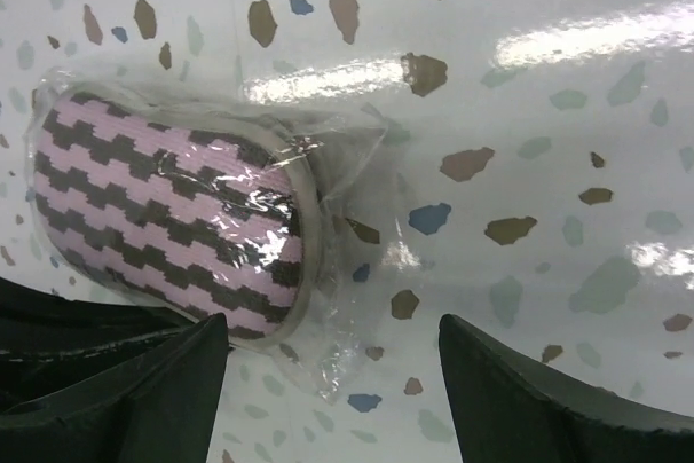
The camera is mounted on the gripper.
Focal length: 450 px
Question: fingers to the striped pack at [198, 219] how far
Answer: The fingertips are 66 mm from the striped pack at [198, 219].

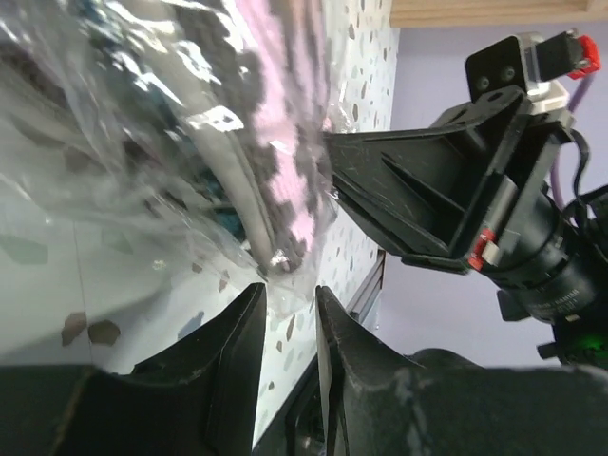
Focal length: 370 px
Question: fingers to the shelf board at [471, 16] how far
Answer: The fingertips are 423 mm from the shelf board at [471, 16].

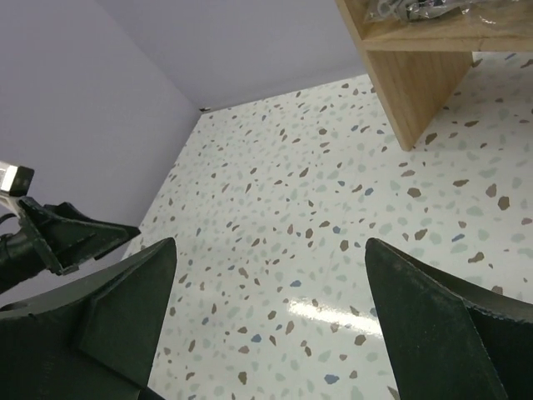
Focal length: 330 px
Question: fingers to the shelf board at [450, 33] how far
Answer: The fingertips are 292 mm from the shelf board at [450, 33].

